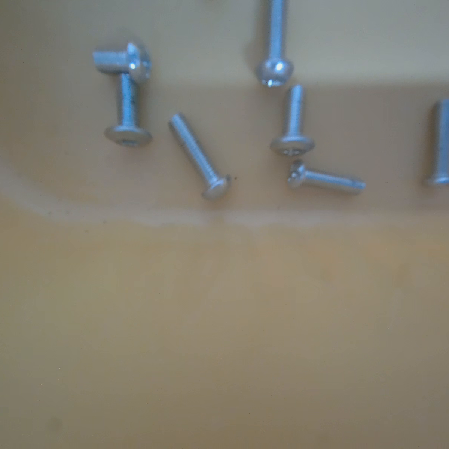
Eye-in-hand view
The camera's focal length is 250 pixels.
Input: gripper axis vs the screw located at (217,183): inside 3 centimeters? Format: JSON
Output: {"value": false}
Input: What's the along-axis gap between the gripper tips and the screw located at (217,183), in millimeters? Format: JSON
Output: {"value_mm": 10}
